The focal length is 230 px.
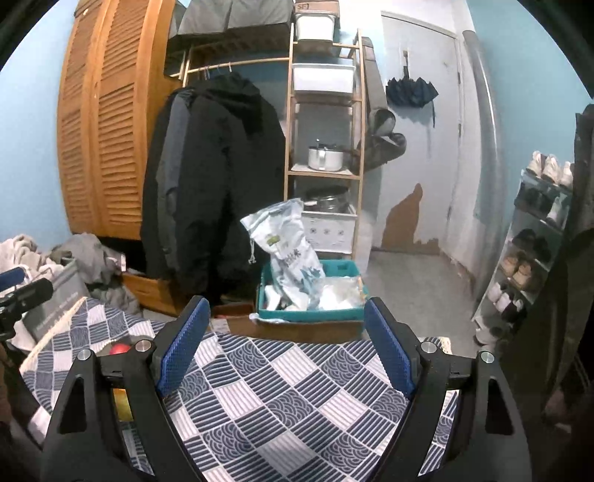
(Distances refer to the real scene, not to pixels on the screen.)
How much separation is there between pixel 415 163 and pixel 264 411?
5.651 ft

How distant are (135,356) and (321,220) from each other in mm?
819

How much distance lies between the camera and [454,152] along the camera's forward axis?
1.337 metres

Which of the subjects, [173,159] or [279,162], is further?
[279,162]

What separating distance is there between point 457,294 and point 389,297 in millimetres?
525

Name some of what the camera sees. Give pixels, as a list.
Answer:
- red fruit (119, 349)

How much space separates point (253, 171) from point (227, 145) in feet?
0.405

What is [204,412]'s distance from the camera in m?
0.314

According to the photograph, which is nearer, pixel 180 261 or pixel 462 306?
pixel 180 261

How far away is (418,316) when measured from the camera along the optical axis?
3.476ft

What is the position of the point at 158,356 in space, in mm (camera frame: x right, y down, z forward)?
(-48, 44, 67)

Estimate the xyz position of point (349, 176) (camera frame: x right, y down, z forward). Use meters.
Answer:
(0.235, -0.240, 0.819)

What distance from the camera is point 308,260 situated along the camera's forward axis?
794mm

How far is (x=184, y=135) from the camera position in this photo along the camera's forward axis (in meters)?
0.630

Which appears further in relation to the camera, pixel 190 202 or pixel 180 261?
pixel 180 261

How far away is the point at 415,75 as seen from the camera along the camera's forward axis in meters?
1.138

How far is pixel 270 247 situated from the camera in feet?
2.194

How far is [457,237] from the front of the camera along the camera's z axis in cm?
147.2
